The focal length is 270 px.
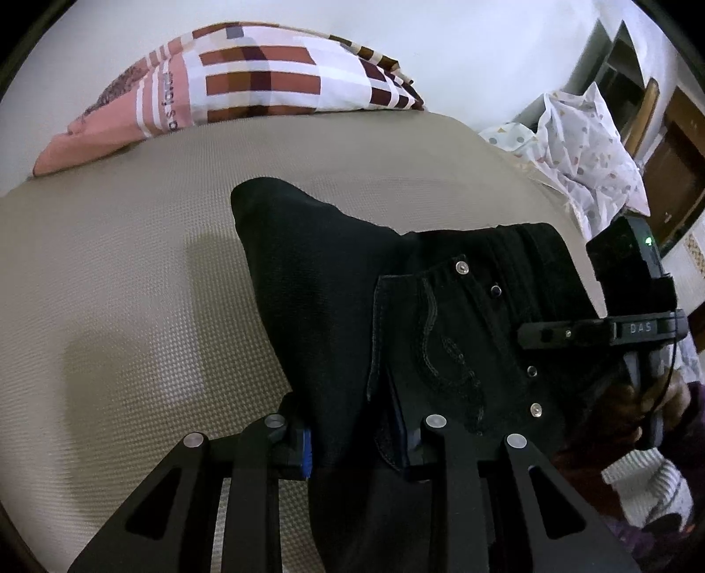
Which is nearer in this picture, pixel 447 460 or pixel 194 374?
pixel 447 460

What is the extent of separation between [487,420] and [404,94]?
0.561m

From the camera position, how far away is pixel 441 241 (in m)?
0.186

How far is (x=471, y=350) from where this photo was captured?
0.159 m

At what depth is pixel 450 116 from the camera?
648 millimetres

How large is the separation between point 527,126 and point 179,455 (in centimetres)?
128.8

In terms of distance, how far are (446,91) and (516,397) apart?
2.584 feet

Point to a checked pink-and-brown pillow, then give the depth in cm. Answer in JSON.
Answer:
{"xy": [247, 88], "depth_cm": 25.9}

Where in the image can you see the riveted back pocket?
[441,335]

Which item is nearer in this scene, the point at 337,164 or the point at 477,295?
the point at 477,295

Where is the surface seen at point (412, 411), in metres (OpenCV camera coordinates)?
(0.022, 0.041, 0.091)

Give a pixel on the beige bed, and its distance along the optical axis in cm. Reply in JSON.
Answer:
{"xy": [132, 287], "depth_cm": 15.8}

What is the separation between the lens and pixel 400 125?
1.344ft

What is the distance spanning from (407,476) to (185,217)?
248 millimetres

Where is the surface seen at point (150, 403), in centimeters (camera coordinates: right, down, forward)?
(-12.5, 6.5, 12.4)

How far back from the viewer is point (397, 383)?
0.358 feet

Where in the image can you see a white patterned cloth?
(582,146)

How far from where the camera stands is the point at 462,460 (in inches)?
2.50

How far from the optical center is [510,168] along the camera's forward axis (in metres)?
0.462

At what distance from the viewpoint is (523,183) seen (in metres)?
0.437

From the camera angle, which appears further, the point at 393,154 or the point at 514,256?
the point at 393,154
